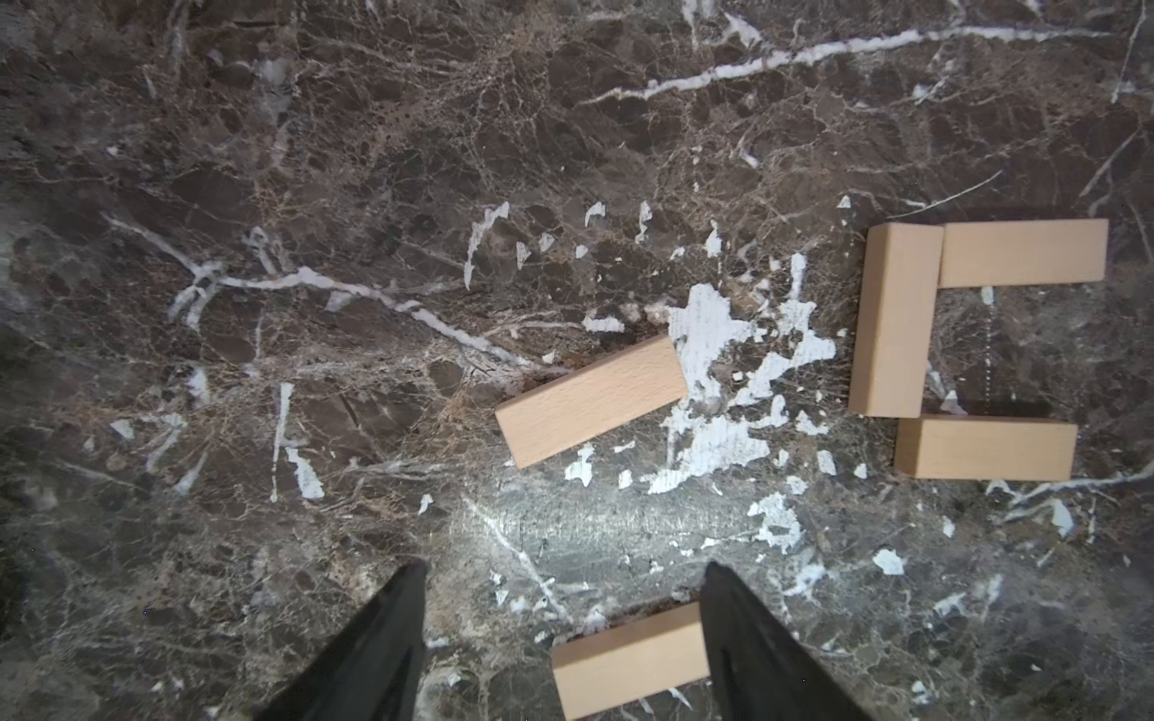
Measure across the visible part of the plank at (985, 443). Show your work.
Actual size ≈ 3.1 cm
Endpoints: (985, 480), (986, 417)
Apparent size = √((986 - 985)² + (480 - 417)²) = 63 px
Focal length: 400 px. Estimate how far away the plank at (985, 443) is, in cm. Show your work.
Distance from the camera = focal length · actual size / apparent size = 400 · 3.1 / 63 = 19.7 cm
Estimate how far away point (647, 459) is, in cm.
21.1
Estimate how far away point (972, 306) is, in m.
0.217
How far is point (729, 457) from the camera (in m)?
0.214
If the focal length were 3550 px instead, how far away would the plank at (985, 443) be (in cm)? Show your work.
Distance from the camera = focal length · actual size / apparent size = 3550 · 3.1 / 63 = 174.7 cm
